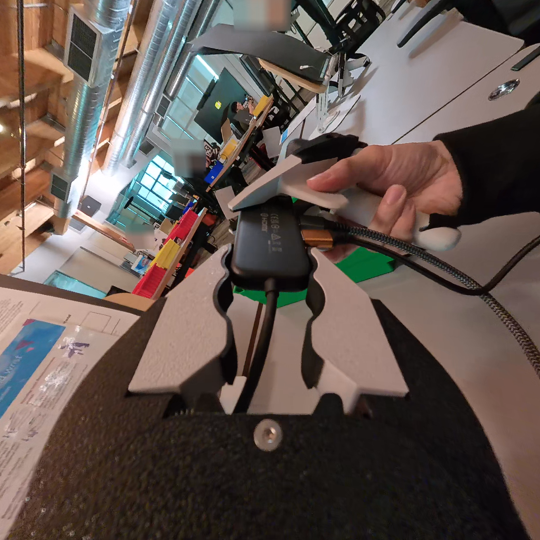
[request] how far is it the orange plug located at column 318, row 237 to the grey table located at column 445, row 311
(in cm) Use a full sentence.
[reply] The Euclidean distance from the orange plug located at column 318, row 237 to the grey table located at column 445, row 311 measures 20.5 cm.
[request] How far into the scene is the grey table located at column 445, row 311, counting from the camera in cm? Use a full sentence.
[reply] The grey table located at column 445, row 311 is at a depth of 26.0 cm.
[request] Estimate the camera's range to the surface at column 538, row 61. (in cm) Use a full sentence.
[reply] The camera depth at the surface at column 538, row 61 is 35.0 cm.
